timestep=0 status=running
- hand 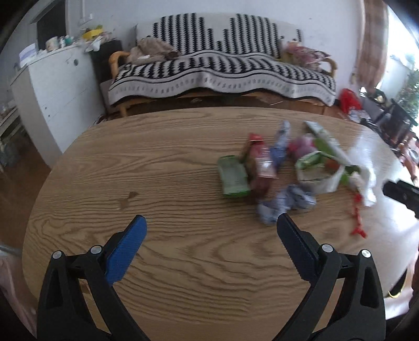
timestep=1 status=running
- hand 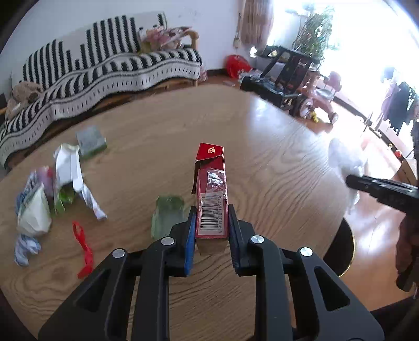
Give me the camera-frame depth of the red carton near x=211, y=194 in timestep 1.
Around 11.6 cm
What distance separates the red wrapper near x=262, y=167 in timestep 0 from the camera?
Around 19.4 cm
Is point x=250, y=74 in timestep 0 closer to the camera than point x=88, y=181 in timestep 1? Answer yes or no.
No
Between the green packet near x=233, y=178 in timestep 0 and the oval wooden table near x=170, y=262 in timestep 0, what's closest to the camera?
The oval wooden table
